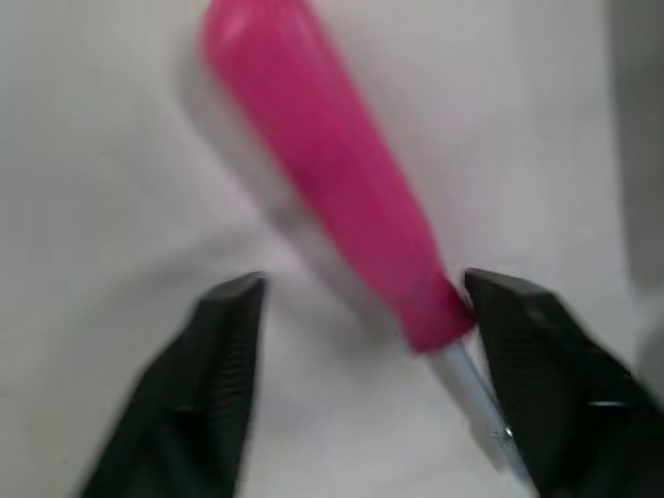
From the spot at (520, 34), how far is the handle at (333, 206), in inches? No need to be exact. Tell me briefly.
A string stretched from the spot at (520, 34) to the handle at (333, 206) would measure 2 inches.
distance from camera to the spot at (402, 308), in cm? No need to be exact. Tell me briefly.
Measured from the camera, the spot at (402, 308) is 10 centimeters away.
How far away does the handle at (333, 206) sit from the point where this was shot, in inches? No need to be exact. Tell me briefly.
The distance between the lens and the handle at (333, 206) is 3 inches.
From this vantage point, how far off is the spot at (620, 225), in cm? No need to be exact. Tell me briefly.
The estimated depth of the spot at (620, 225) from the camera is 11 centimeters.
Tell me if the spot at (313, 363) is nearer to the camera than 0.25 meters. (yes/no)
Yes.
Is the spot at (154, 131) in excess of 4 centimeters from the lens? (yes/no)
Yes.
